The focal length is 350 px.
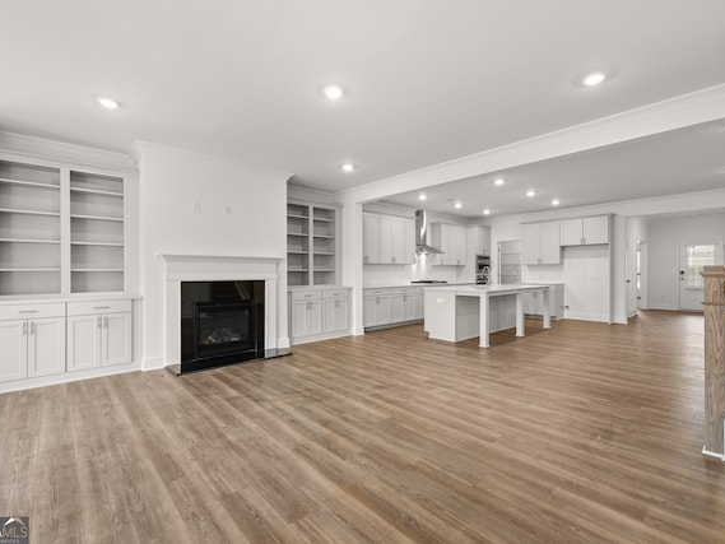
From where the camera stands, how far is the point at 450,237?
9.51 meters

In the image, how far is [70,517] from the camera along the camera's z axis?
5.55 feet

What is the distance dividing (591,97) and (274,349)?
4.83 meters

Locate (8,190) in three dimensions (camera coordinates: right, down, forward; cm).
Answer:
(-421, -97, 405)

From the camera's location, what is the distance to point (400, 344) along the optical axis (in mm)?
5827

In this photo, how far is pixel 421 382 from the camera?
3793 millimetres

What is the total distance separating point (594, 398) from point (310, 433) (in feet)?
8.78

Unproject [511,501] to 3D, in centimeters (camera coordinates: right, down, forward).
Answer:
(78, 120, 184)

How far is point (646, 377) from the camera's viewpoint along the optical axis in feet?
13.0

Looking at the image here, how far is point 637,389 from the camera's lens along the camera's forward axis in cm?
357

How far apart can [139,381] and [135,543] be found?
2812 mm

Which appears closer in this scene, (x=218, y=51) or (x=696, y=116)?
(x=218, y=51)

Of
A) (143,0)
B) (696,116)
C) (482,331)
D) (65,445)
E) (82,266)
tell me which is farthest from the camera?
(482,331)

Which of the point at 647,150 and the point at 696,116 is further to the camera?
the point at 647,150

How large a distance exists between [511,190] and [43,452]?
7335 mm

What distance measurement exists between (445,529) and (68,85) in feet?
13.8

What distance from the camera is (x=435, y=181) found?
529cm

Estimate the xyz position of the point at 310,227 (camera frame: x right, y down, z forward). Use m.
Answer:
(-0.99, -0.84, 6.53)

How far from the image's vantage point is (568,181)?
6.21 metres

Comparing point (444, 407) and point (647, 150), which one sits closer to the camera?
point (444, 407)

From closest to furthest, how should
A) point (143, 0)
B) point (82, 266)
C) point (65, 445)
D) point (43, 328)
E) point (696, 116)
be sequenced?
point (143, 0), point (65, 445), point (696, 116), point (43, 328), point (82, 266)

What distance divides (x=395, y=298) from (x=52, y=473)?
20.3ft

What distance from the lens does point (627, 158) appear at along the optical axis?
16.2 ft
